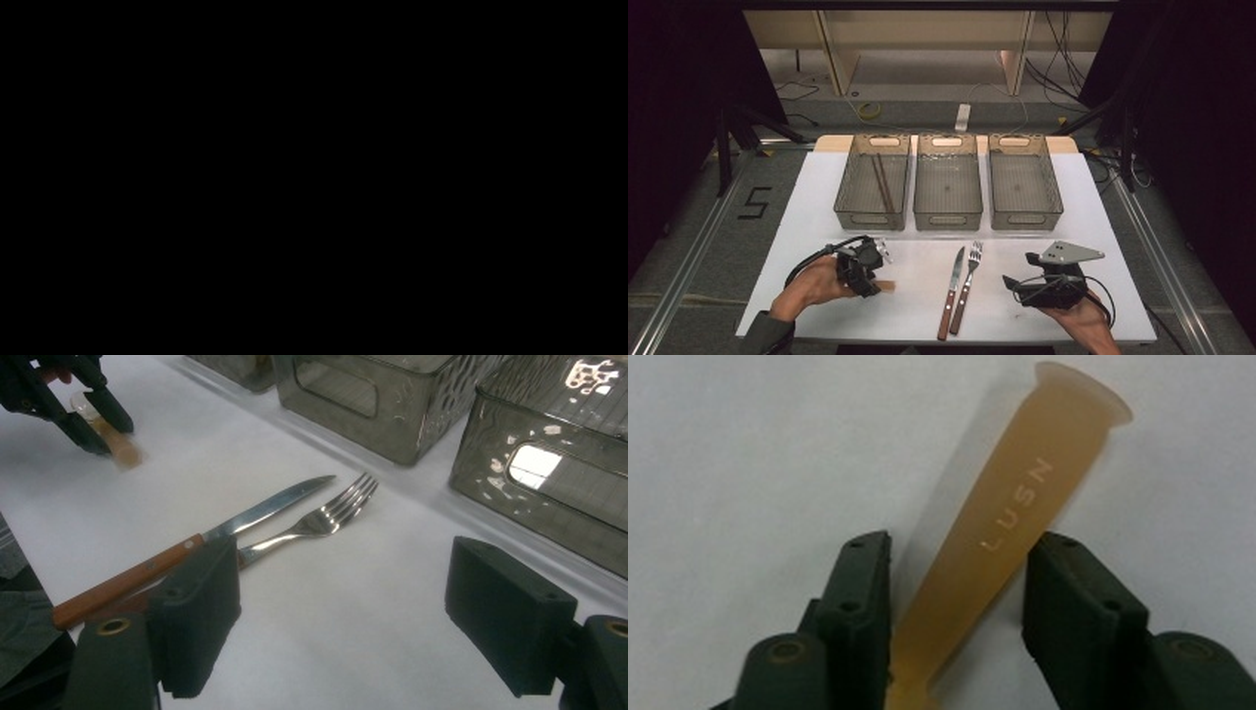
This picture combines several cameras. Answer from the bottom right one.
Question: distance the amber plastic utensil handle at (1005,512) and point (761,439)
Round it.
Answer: approx. 6 cm

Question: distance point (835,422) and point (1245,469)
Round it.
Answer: approx. 9 cm

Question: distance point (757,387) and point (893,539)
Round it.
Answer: approx. 4 cm

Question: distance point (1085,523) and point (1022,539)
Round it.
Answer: approx. 2 cm

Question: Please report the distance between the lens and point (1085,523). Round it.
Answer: approx. 11 cm

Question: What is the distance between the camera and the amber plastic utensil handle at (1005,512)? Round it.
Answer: approx. 10 cm

